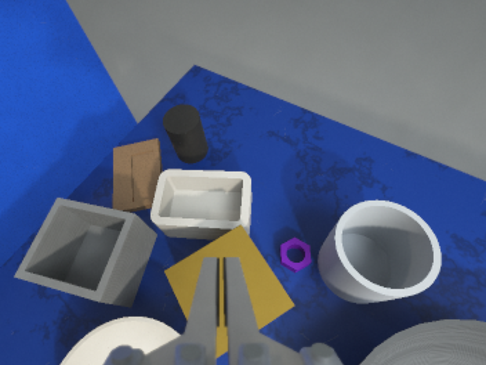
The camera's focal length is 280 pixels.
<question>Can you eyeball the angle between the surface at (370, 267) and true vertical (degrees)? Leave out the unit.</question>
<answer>90</answer>
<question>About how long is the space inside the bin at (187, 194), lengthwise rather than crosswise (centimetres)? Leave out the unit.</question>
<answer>8</answer>
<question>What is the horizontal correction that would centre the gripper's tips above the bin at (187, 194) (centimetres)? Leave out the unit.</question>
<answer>9</answer>
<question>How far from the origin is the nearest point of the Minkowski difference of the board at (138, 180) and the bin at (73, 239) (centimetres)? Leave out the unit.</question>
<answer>1</answer>
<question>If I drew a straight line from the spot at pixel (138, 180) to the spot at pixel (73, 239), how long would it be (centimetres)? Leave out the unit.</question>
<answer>9</answer>
